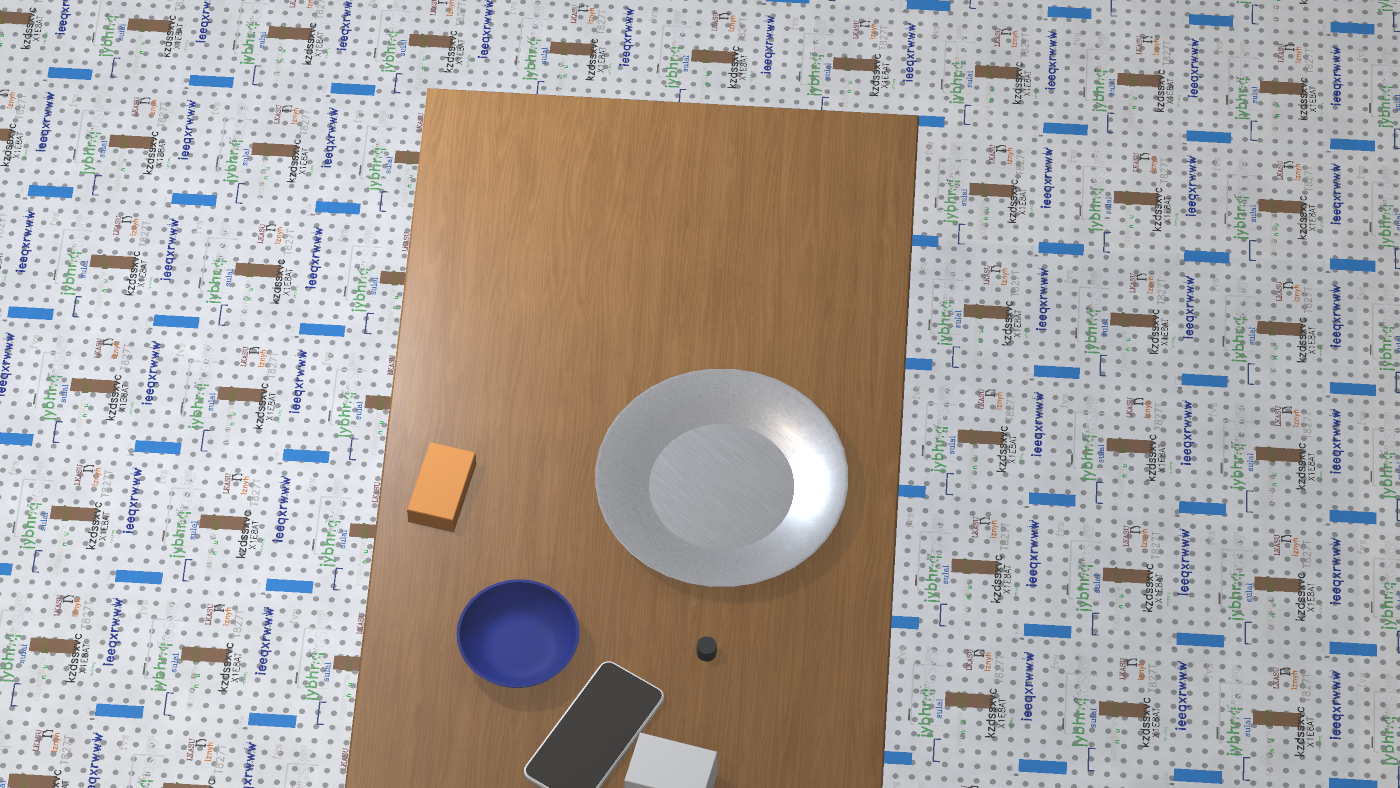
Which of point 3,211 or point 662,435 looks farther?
point 3,211

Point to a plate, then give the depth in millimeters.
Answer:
(721, 477), 4906 millimeters

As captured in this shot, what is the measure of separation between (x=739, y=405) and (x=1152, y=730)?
0.81m

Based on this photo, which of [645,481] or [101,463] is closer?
[645,481]

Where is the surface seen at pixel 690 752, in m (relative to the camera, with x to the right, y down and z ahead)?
(-0.009, 0.342, 4.696)

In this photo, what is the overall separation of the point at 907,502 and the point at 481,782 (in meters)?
1.05

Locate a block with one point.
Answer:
(441, 487)

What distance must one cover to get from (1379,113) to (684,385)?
4.380ft

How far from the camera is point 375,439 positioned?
5.69 m

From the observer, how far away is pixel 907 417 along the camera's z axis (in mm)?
5709

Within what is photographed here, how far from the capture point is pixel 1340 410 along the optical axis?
18.745 ft

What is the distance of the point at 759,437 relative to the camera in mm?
4931

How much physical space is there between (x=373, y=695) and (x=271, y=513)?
89.1cm

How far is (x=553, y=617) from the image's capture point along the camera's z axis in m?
4.82

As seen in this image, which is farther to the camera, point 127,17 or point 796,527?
point 127,17

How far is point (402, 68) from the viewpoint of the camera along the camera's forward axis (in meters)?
5.97

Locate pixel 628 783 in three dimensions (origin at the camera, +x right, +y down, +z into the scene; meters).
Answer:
(-0.068, 0.371, 4.683)

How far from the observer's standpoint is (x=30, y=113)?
5.93 metres

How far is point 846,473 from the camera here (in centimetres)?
488.6
